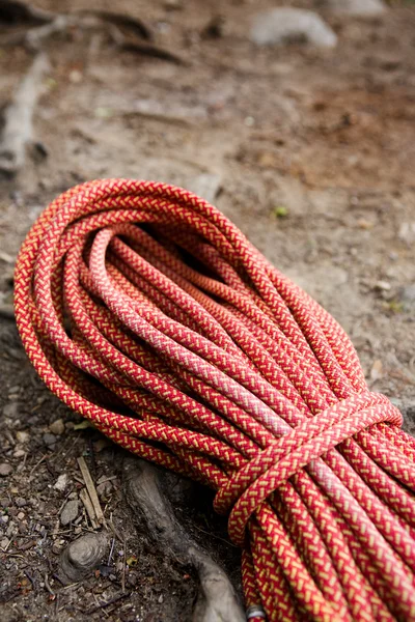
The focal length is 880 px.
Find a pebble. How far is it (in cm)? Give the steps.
Position in the image: (292, 28)
Edge pixels: (253, 25), (335, 34)
Apparent span = √((335 - 253)² + (34 - 25)²) = 82 px
Real span ≈ 11.0 cm
Depth = focal length · real span / apparent span = 880 · 11.0 / 82 = 118.0 cm
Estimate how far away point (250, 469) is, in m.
0.622
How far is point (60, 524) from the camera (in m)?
0.662
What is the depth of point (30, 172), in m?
0.882
